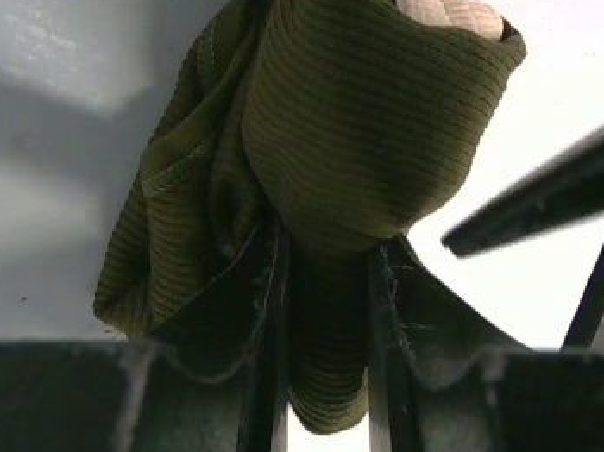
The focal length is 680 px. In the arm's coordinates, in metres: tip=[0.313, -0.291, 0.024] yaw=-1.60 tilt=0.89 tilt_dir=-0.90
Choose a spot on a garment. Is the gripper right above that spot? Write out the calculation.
Garment: pixel (327, 111)
Spot straight below the gripper: (277, 183)
Gap right in the image: about -0.019 m, ignoring height (the point only appears right of the landing spot because of the viewpoint)
Gap up in the image: about 0.033 m
Image right, in the arm's axes = (cos(yaw), sin(yaw)) = (cos(-1.60), sin(-1.60)) = (-0.029, -1.000)
Image up, in the arm's axes = (-sin(yaw), cos(yaw)) = (1.000, -0.029)
Move = gap right * image right + gap up * image up = -0.019 * (-0.029, -1.000) + 0.033 * (1.000, -0.029) = (0.034, 0.018) m
Target = tip + move = (0.313, -0.291) + (0.034, 0.018) = (0.347, -0.273) m
Length of the move = sqrt(0.034^2 + 0.018^2) = 0.038 m
Lined up (within 0.02 m)? 0.038 >= 0.02, so no
